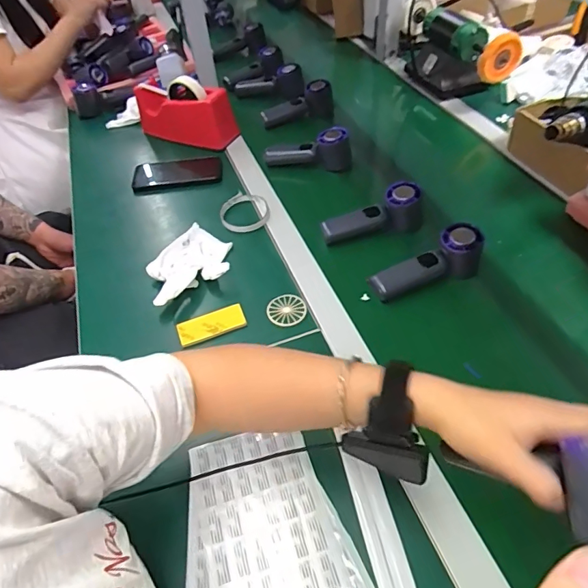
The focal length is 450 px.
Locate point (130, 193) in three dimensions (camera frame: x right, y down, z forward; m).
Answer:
(-0.289, -0.177, 0.782)

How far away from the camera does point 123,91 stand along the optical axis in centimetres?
97.0

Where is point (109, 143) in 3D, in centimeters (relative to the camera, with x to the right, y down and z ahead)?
(-38.9, -31.7, 92.6)

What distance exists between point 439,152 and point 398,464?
731mm

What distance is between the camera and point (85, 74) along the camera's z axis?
0.98m

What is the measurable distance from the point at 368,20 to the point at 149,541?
113.7cm

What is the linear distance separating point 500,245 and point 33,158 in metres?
1.02

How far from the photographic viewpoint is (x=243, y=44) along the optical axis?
111.6 cm

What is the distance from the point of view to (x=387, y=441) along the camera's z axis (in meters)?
0.38

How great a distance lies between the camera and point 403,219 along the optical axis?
0.66 m

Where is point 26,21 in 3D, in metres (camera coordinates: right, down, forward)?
(-0.682, -0.693, 1.102)

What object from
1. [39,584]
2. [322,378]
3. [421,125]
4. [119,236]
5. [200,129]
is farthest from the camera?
[421,125]

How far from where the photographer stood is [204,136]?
87.1cm

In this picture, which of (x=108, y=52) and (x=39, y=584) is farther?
(x=108, y=52)

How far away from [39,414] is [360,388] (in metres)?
0.23

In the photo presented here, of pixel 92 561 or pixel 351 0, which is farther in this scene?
pixel 351 0

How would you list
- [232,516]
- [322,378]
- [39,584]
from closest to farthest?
1. [39,584]
2. [322,378]
3. [232,516]

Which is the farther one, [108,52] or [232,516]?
[108,52]

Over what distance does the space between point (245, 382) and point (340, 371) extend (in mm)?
80

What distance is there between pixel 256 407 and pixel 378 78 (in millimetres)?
959

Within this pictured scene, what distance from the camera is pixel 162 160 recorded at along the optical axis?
0.84 meters

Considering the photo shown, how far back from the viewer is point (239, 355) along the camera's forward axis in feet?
1.28

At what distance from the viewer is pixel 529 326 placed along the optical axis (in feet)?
2.18
